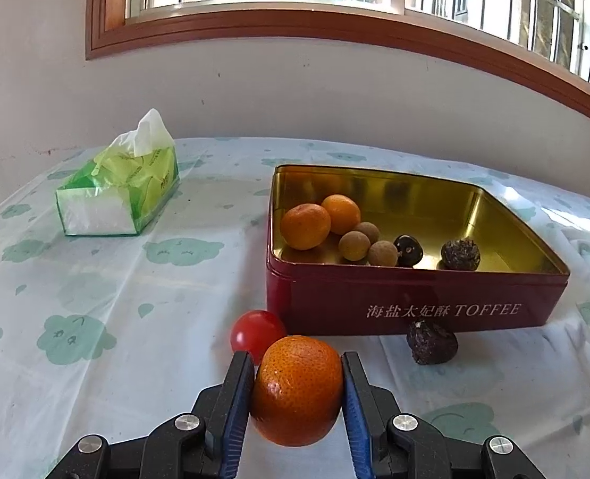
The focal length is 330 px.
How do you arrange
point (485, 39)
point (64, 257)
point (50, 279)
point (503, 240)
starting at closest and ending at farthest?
point (50, 279) → point (64, 257) → point (503, 240) → point (485, 39)

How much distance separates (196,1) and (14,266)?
797 millimetres

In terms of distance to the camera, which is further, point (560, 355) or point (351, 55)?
point (351, 55)

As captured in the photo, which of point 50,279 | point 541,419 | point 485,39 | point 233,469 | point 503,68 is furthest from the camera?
point 485,39

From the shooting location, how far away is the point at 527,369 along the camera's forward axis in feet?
0.56

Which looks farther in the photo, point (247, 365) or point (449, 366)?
point (449, 366)

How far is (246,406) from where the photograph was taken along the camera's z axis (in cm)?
9.4

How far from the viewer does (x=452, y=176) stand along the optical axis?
526mm

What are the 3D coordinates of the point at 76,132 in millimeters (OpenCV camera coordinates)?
(-604, -318, 733)

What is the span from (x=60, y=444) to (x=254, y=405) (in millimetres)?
116

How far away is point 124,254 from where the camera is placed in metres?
0.26

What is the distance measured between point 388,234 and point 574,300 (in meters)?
0.21

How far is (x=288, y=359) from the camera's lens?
0.331 feet

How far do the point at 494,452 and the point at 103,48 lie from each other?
3.073ft

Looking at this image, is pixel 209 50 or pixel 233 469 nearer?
pixel 233 469

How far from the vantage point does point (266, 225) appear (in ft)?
1.03

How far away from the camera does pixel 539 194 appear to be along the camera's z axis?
527mm

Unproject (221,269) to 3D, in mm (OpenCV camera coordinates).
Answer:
(-57, 23, 248)

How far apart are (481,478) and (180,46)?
0.83 meters

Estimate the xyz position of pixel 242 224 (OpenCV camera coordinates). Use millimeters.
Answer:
(-51, -14, 311)

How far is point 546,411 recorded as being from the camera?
0.452 ft

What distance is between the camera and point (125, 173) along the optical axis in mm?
282

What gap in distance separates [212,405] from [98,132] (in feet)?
2.92
